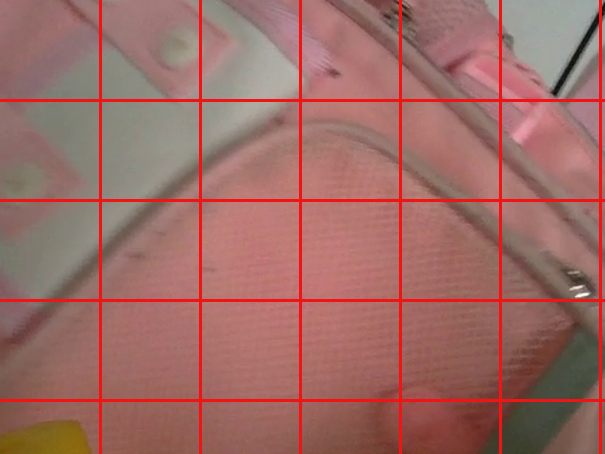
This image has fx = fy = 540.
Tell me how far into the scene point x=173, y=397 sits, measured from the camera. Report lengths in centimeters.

roughly 12.9 centimetres

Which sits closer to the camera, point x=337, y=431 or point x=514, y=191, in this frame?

point x=337, y=431

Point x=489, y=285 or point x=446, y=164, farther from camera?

point x=446, y=164

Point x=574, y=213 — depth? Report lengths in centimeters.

roughly 13.9 centimetres

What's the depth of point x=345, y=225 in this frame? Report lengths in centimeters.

roughly 13.3 centimetres

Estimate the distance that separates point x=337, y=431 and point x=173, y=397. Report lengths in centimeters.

roughly 4.0 centimetres

